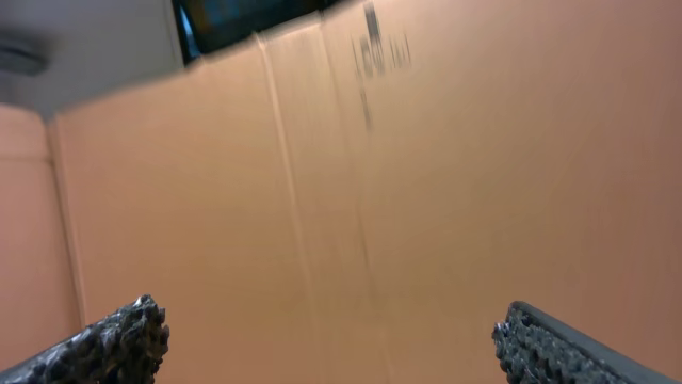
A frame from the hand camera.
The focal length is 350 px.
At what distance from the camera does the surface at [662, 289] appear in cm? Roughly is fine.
Approximately 54 centimeters.
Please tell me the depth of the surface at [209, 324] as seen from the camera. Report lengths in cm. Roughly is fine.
It's about 81 centimeters away.
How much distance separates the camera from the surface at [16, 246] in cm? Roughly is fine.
That's 90 centimeters.
